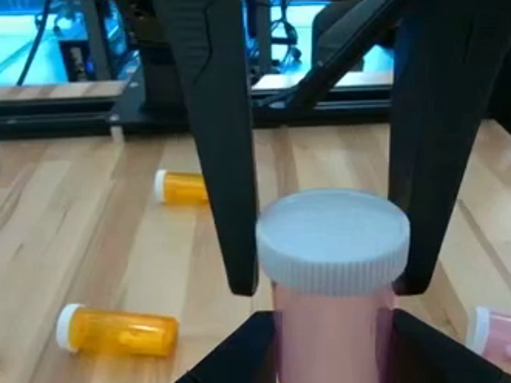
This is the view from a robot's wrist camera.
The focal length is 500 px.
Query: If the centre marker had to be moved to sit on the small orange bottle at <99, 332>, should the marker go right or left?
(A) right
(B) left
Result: B
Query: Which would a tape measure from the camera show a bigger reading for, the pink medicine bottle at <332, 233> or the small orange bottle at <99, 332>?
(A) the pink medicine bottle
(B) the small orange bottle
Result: B
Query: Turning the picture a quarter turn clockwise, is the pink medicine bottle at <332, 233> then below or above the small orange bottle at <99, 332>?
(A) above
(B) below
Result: B
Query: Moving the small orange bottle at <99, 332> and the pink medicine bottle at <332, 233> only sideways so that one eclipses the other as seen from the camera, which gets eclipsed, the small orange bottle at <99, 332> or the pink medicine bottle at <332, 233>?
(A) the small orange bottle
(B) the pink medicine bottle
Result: A
